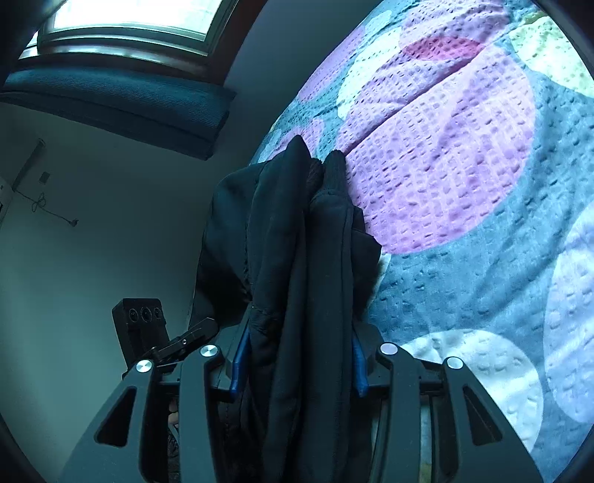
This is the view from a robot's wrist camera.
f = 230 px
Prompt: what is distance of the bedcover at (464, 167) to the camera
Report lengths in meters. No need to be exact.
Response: 0.08 m

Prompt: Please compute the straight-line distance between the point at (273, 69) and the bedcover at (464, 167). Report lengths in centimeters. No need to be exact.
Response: 59 cm

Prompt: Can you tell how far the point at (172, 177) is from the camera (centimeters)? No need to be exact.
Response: 97 cm

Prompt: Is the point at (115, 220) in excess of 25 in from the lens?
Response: Yep

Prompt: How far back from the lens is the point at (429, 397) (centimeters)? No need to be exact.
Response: 7 cm

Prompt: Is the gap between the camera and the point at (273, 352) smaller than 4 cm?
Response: Nope

